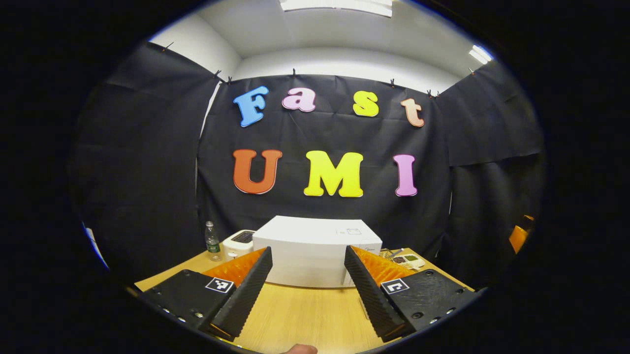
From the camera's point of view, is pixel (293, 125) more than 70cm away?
yes

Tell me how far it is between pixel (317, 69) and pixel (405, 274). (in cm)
136.0

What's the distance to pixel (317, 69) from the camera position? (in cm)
94.7

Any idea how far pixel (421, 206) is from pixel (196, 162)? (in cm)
146.8

